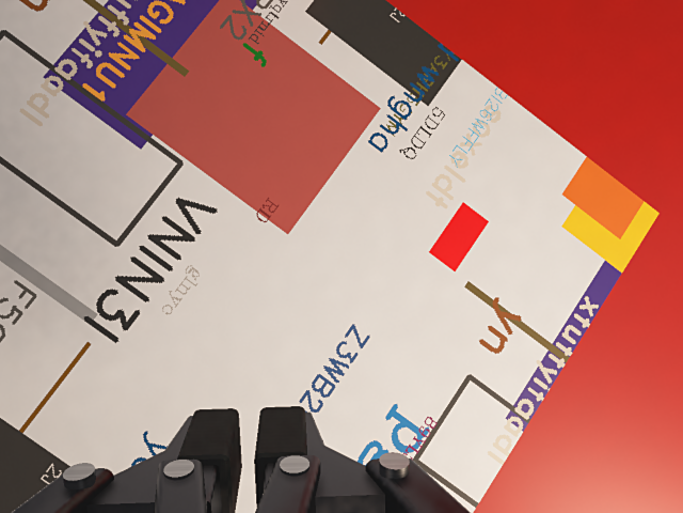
Depth to the spot at [38, 364], please. [centimetres] Answer: 13.9 centimeters
Let me check the distance from the spot at [75, 292] to the spot at [486, 285]. [centimetres] Answer: 11.7 centimeters
What distance is the spot at [486, 285] from the camera at in centimetres? Answer: 16.6 centimeters
How far away does the spot at [429, 292] sit from the point where this was shot in centimetres? Answer: 16.2 centimeters
